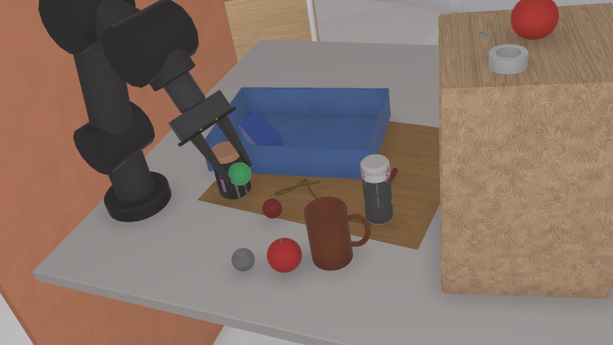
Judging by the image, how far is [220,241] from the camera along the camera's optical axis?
3.848 feet

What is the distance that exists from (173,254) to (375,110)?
0.61 meters

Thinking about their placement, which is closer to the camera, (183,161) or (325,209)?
(325,209)

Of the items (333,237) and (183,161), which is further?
(183,161)

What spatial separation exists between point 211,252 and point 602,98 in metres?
0.73

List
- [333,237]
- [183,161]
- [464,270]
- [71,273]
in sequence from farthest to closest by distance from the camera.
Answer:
[183,161], [71,273], [333,237], [464,270]

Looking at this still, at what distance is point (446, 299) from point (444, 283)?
2.7 cm

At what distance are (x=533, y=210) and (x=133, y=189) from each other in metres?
0.79

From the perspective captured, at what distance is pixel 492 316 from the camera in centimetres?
93.9

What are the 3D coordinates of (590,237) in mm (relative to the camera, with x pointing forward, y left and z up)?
(867, -413, -95)

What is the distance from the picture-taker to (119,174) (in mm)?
1223

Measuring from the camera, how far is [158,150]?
58.32 inches

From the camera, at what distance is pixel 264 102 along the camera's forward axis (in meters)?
1.53

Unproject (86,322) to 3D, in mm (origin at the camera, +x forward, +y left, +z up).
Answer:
(1503, 555, -379)

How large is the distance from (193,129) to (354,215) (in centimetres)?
31.2

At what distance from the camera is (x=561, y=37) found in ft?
2.73

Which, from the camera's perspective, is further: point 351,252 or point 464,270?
point 351,252

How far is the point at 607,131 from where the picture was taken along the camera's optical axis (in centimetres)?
76.0

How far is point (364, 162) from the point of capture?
108.7 centimetres

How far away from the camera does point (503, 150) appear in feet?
2.63

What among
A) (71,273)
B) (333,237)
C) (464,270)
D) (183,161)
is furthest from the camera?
(183,161)

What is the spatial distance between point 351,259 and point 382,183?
0.493ft

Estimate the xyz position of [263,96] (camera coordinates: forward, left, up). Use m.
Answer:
(1.521, 0.111, 0.195)
